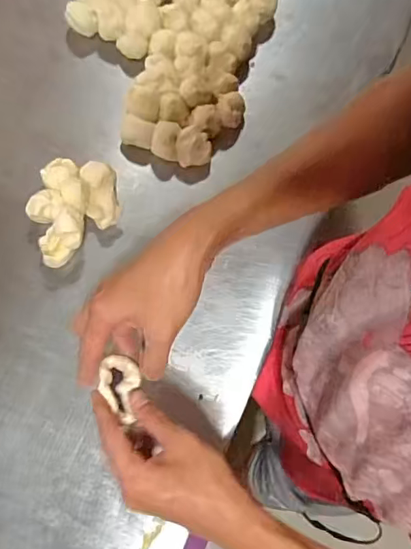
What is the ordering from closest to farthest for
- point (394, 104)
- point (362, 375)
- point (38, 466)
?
point (362, 375), point (394, 104), point (38, 466)

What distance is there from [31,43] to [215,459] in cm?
56.8

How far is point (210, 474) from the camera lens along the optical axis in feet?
1.217

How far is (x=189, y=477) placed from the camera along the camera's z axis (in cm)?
36.6

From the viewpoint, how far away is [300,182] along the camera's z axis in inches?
15.17

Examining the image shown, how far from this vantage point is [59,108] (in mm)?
632

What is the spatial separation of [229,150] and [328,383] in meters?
0.318

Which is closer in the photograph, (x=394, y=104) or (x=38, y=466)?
(x=394, y=104)

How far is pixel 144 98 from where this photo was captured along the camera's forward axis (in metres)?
0.591

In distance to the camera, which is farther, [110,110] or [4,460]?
[110,110]

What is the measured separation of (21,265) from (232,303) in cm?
25.6

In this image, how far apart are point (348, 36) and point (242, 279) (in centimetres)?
35.1

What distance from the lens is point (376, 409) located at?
13.16 inches

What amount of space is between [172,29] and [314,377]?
45.1 centimetres

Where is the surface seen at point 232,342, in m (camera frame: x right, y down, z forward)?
(0.028, 0.078, 0.557)

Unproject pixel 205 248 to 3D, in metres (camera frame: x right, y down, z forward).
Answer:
(-0.002, -0.018, 0.354)

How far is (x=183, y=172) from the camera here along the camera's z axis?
0.595 meters

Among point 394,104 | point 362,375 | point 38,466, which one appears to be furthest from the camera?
point 38,466

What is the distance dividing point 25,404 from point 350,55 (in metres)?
0.590

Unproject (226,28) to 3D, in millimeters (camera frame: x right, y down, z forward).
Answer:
(22, -304, 630)

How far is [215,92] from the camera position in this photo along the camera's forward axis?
0.599m

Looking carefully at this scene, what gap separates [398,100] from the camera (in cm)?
38.9

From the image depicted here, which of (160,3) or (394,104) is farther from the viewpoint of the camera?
(160,3)
